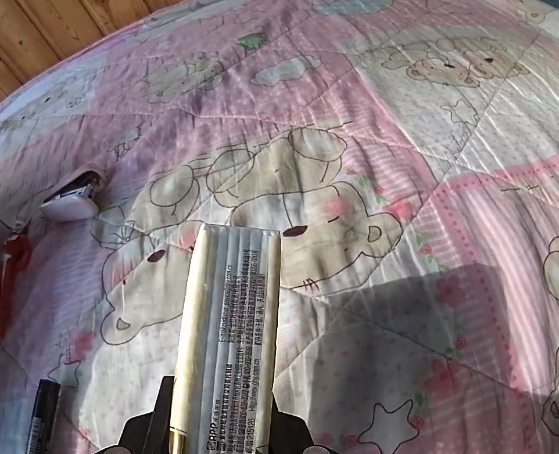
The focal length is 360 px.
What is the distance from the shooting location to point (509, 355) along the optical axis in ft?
0.450

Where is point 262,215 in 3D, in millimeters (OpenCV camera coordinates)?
(-10, -7, 213)

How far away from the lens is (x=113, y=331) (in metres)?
0.187

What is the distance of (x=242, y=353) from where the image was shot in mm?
82

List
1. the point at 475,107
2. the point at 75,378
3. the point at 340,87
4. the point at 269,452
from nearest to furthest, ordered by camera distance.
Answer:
the point at 269,452 < the point at 75,378 < the point at 475,107 < the point at 340,87

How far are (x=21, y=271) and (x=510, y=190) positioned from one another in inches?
14.31

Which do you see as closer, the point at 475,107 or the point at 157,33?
the point at 475,107

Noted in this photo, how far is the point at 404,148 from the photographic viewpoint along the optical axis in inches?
8.89

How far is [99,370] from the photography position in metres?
0.172

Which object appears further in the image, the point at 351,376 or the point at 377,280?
the point at 377,280

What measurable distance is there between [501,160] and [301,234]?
0.149 m

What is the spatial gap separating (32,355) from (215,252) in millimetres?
190

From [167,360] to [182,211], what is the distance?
0.102m

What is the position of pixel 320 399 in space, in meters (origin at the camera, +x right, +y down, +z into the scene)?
(0.020, 0.074, 0.144)

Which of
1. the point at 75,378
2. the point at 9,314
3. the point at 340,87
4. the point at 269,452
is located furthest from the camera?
the point at 340,87

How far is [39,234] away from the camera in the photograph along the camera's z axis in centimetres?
25.9

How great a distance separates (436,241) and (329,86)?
165mm

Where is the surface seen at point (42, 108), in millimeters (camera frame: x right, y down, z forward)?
(-349, -204, 448)

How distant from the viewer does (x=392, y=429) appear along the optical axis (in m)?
0.130

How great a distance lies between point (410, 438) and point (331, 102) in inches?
9.16

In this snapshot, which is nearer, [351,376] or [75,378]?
[351,376]

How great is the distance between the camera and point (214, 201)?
0.754 feet

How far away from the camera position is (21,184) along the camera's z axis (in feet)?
1.063
